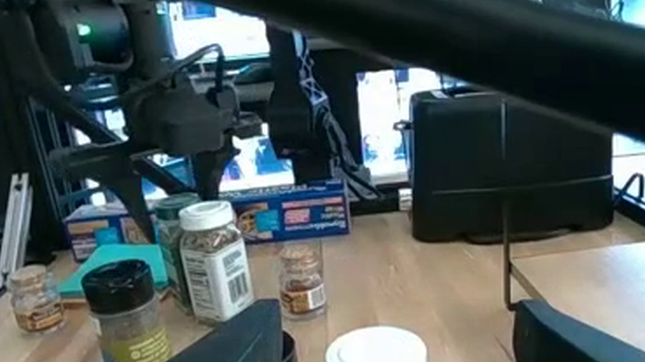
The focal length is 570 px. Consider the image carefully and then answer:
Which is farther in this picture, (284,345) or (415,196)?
(415,196)

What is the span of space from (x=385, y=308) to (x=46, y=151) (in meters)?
0.490

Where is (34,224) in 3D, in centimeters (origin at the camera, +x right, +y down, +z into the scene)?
(-37.4, 5.8, 75.2)

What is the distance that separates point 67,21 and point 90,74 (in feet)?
0.125

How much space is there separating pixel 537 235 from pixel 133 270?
0.440 meters

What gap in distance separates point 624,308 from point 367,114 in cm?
62.4

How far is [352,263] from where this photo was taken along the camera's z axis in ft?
2.014

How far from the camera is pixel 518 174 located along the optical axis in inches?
24.27

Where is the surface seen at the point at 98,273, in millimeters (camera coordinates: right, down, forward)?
(-146, 61, 376)

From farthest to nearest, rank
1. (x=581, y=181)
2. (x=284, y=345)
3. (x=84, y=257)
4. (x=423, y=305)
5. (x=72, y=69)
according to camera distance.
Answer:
1. (x=84, y=257)
2. (x=581, y=181)
3. (x=423, y=305)
4. (x=72, y=69)
5. (x=284, y=345)

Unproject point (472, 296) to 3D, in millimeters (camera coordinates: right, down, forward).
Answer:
(137, 105, 504)

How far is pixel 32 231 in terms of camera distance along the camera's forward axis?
0.755 metres

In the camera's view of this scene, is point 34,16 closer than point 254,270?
Yes

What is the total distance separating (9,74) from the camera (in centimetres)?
70.5

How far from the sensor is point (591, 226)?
62.0cm

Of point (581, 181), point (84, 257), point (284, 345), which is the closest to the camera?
point (284, 345)

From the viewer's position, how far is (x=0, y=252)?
71.2 centimetres

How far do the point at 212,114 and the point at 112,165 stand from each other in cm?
9.1

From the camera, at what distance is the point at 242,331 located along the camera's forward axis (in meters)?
0.089

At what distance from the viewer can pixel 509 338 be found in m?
0.429

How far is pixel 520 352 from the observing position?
10.0 centimetres

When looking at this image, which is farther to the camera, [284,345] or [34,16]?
[34,16]

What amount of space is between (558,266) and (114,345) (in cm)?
33.6
